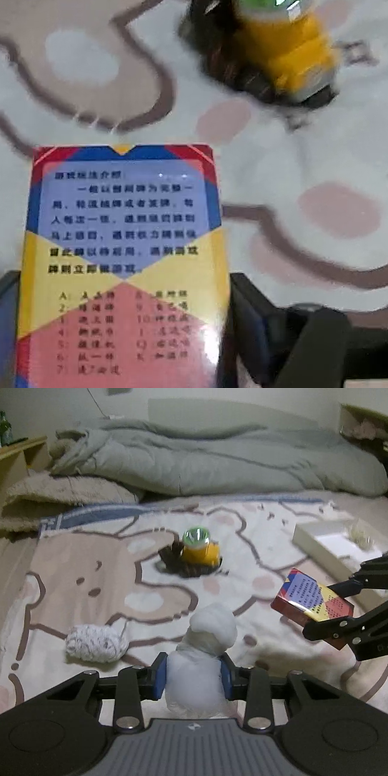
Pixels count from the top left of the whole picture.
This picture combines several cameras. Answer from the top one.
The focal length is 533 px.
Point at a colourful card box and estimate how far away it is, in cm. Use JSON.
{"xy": [123, 270], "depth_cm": 12.6}
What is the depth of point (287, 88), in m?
0.341
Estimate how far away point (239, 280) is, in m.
0.128
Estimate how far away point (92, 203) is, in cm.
13.7
